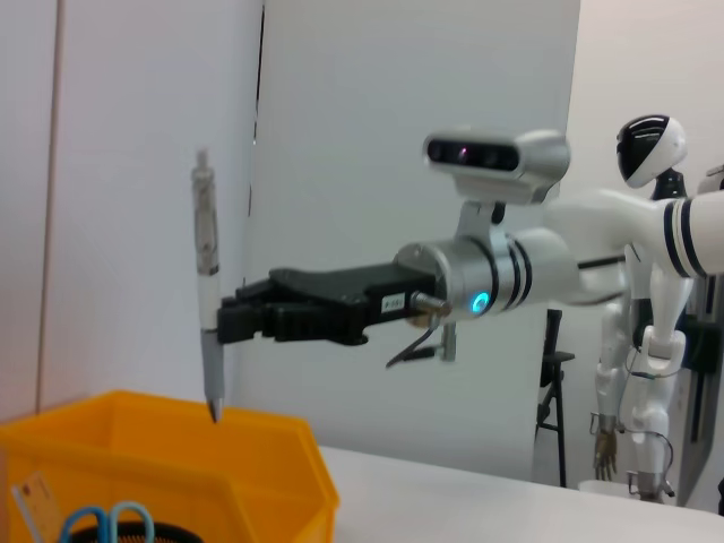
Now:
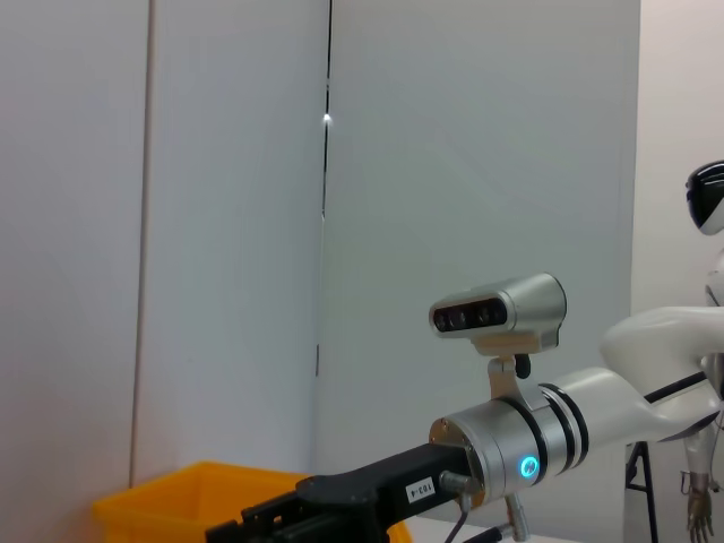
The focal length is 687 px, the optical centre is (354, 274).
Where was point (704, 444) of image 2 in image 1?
[613, 388]
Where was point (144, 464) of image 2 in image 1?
[52, 391]
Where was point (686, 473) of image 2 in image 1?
[595, 415]
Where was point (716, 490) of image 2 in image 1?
[622, 431]
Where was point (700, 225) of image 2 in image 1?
[627, 178]
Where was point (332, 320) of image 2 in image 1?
[260, 254]
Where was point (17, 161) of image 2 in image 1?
out of view
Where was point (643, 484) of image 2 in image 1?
[555, 424]
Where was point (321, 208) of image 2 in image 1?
[253, 136]
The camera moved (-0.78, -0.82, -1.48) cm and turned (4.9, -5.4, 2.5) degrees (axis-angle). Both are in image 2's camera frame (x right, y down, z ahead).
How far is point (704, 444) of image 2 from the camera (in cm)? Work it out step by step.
Same point in image 1: (613, 388)
Lens distortion: small
Corrected for the turn = (613, 388) rotated by (-4.9, 5.4, -2.5) degrees = (702, 442)
Parallax in x = 702 − 704 = -2 px, too small to triangulate
Depth by eye ≈ 214.7 cm
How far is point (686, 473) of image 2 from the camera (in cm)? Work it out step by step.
Same point in image 1: (595, 415)
Lens distortion: small
Corrected for the turn = (595, 415) rotated by (-4.9, 5.4, -2.5) degrees = (684, 472)
Parallax in x = 684 − 686 = -2 px, too small to triangulate
Depth by eye ≈ 232.2 cm
